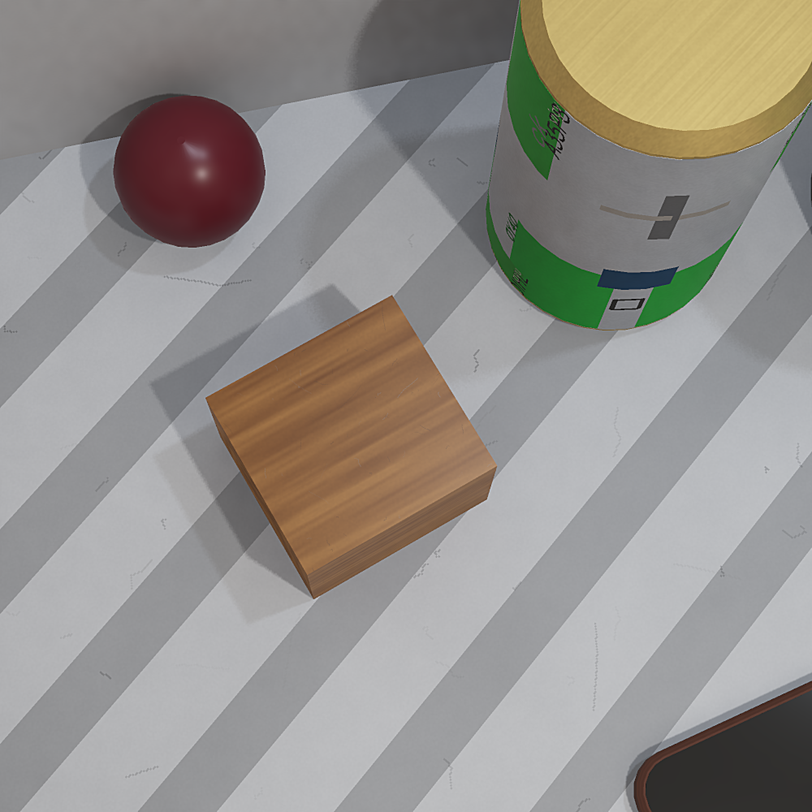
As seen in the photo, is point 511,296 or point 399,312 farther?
point 511,296

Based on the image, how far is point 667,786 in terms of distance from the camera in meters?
0.405

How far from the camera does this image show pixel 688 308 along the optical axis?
44.6cm

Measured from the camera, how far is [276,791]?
41.1cm

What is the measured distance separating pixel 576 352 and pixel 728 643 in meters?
0.087

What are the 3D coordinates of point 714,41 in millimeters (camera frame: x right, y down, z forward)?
(63, -74, 332)

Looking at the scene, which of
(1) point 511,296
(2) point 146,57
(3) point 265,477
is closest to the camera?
(3) point 265,477

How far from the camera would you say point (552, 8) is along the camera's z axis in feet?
1.094

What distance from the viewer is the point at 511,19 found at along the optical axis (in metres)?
0.442

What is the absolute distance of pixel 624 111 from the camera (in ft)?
1.076

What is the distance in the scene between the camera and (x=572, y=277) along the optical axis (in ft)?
1.337

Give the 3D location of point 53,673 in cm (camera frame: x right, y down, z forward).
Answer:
(-9.0, 6.8, 41.8)

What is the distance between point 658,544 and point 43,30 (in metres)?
0.202

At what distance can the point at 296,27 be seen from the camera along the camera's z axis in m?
0.420

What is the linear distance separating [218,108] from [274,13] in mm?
29

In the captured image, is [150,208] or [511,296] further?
[511,296]
